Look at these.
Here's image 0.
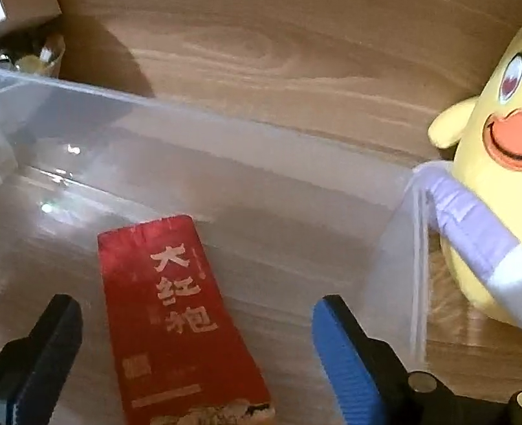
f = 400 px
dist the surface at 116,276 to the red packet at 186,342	2.1 inches.
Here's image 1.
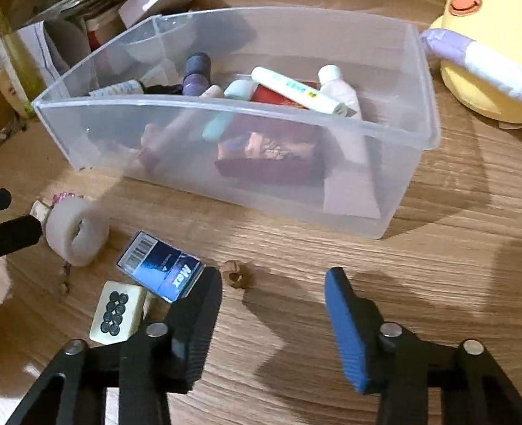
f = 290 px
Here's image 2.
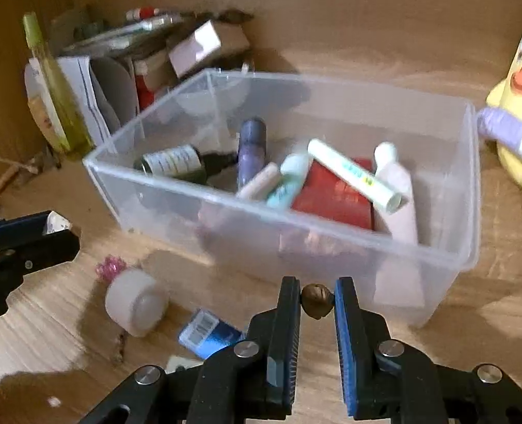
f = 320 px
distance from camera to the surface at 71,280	9.4 inches.
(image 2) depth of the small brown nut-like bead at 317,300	4.8 inches.
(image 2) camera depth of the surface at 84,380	6.8 inches.
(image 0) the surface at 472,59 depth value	9.3 inches.
